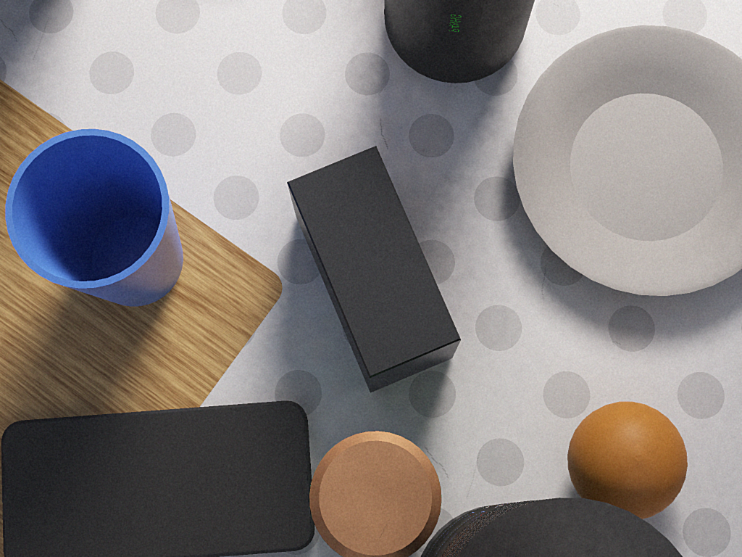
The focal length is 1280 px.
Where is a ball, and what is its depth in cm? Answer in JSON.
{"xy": [628, 458], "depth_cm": 58.6}
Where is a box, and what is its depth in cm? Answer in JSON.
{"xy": [374, 269], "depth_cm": 58.8}
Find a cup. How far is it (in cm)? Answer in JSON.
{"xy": [96, 217], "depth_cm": 64.3}
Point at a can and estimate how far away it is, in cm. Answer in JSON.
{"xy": [375, 496], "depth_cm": 50.7}
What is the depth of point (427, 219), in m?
0.665
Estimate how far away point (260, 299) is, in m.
0.658
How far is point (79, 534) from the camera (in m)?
0.628
